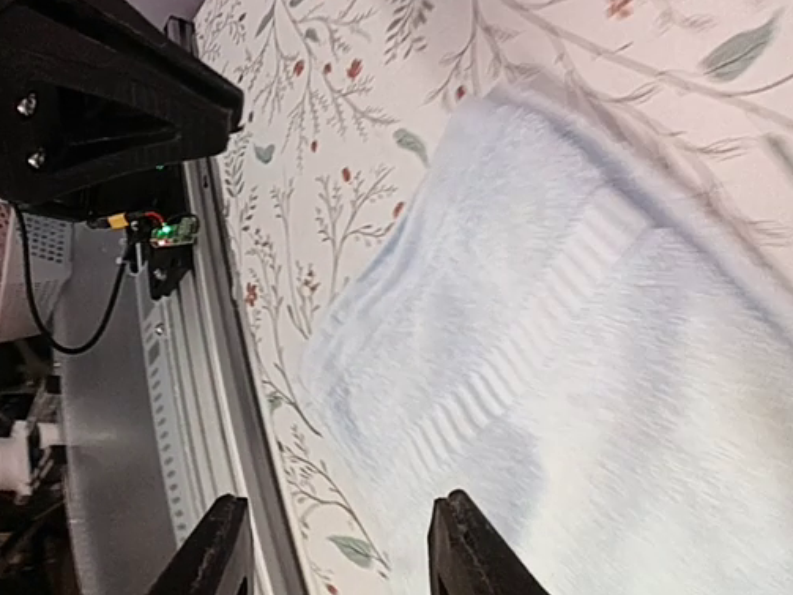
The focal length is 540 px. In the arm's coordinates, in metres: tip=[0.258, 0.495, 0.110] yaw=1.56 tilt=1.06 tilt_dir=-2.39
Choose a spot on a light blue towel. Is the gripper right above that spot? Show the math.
Light blue towel: at (560, 346)
Spot straight below the gripper: (590, 439)
Error right in the image ≈ -0.010 m
Error up in the image ≈ 0.033 m
Image right, in the arm's axes = (cos(yaw), sin(yaw)) = (cos(1.56), sin(1.56)) = (0.011, 1.000)
Image up, in the arm's axes = (-sin(yaw), cos(yaw)) = (-1.000, 0.011)
Move = error right · image right + error up · image up = -0.010 · (0.011, 1.000) + 0.033 · (-1.000, 0.011) = (-0.033, -0.010) m
Goal = tip + move = (0.258, 0.495) + (-0.033, -0.010) = (0.225, 0.485) m
Length of the move = √((-0.033)² + (-0.010)²) = 0.034 m
Lined up (within 0.02 m)? 0.034 ≥ 0.02, so no
